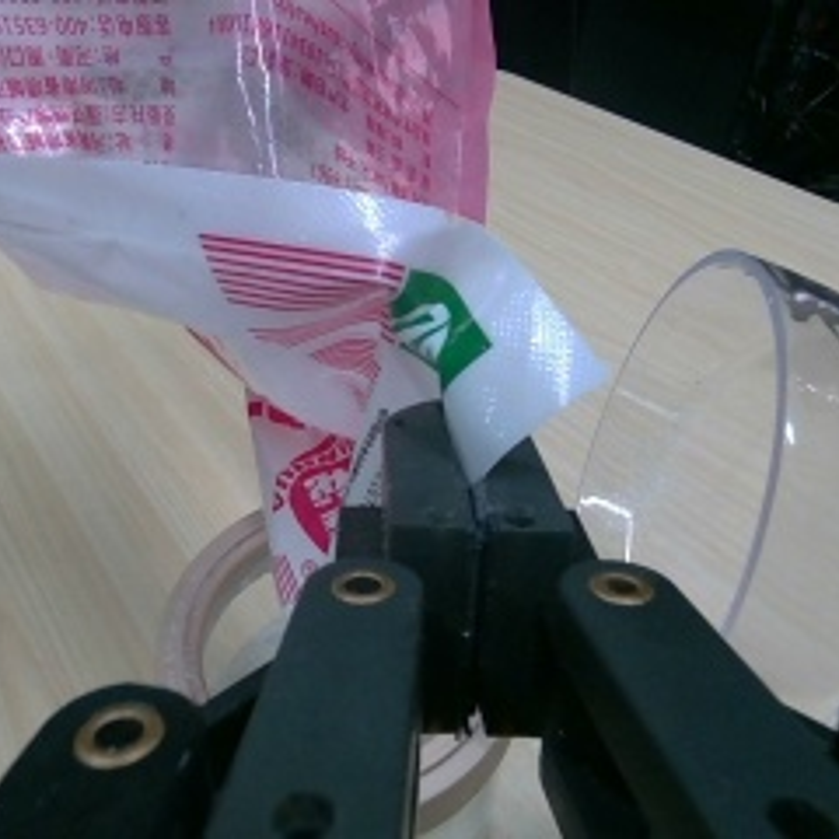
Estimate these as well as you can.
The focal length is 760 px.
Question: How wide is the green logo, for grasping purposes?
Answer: ~13 mm

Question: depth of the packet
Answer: ~96 mm

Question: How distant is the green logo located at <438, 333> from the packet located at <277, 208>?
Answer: ~27 mm

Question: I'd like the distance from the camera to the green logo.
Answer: ~105 mm

